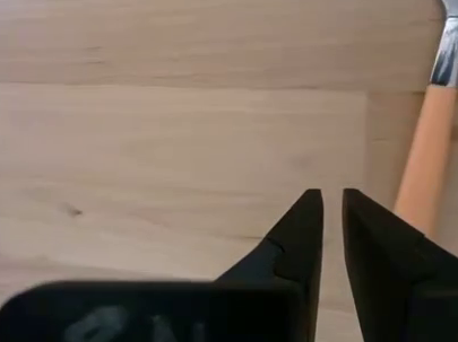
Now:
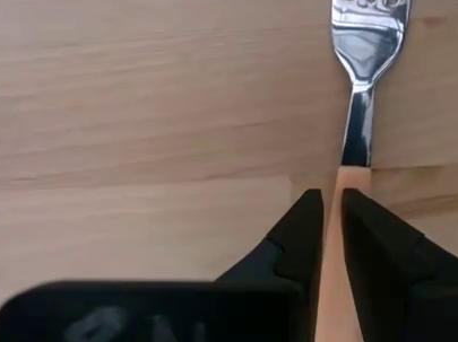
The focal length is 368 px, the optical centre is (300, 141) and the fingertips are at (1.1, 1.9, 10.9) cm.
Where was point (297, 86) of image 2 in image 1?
[397, 14]
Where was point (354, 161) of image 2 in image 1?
[441, 83]
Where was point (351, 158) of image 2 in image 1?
[437, 81]
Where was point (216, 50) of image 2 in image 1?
out of view
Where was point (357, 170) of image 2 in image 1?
[441, 90]
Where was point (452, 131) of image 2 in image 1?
out of view
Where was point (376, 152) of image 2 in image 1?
out of view
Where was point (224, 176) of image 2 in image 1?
[320, 88]
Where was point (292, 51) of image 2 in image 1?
out of view
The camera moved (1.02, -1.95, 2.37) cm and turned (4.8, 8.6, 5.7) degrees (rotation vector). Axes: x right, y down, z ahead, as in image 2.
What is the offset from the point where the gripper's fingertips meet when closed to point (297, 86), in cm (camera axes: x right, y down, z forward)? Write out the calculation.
In image 1: (397, 14)
Lens distortion: small
Without the rotation = (397, 14) rotated by (-4.8, -8.6, -5.7) degrees = (327, 44)
Disparity in y = 44 - 86 = -42 px
Pixels from centre = 44 - 141 = -97 px
Depth = (focal length × move down - pixels from centre × move ahead) / disparity = (368 × (-1.95) - (-97) × 2.37) / (-42) = (-717.6 - (-229.89)) / (-42) = -487.71 / (-42) = 11.6 cm
Right of the camera = (x - centre x) × depth / focal length = (297 - 300) × 11.6 / 368 = -0.1 cm
Down from the camera = (y - centre y) × depth / focal length = (86 - 141) × 11.6 / 368 = -1.7 cm
From the fingertips = (right, down, depth) - fingertips = (-0.1, -1.7, 11.6) - (1.1, 1.9, 10.9) = (-1.2, -3.6, 0.7) cm
Between the fingers? no
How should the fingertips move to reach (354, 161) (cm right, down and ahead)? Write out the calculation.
In image 1: (441, 83)
Lens distortion: small
Without the rotation = (441, 83) rotated by (-4.8, -8.6, -5.7) degrees = (375, 106)
Disparity in y = 106 - 161 = -55 px
Pixels from centre = 106 - 141 = -35 px
Depth = (focal length × move down - pixels from centre × move ahead) / disparity = (368 × (-1.95) - (-35) × 2.37) / (-55) = (-717.6 - (-82.95)) / (-55) = -634.65 / (-55) = 11.5 cm
Right of the camera = (x - centre x) × depth / focal length = (354 - 300) × 11.5 / 368 = 1.7 cm
Down from the camera = (y - centre y) × depth / focal length = (161 - 141) × 11.5 / 368 = 0.6 cm
From the fingertips = (right, down, depth) - fingertips = (1.7, 0.6, 11.5) - (1.1, 1.9, 10.9) = (0.6, -1.3, 0.6) cm
Between the fingers? maybe
